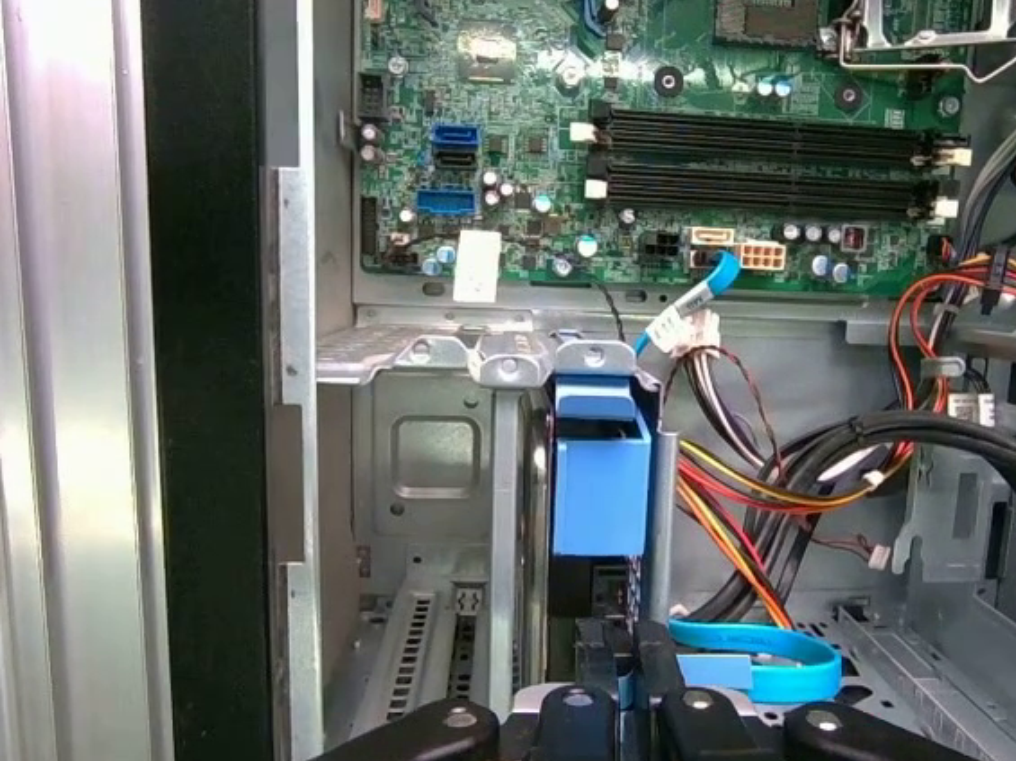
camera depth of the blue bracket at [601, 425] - 0.158 m
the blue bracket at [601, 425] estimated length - 0.040 m
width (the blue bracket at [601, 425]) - 0.021 m
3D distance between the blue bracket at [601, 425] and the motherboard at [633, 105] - 0.174 m
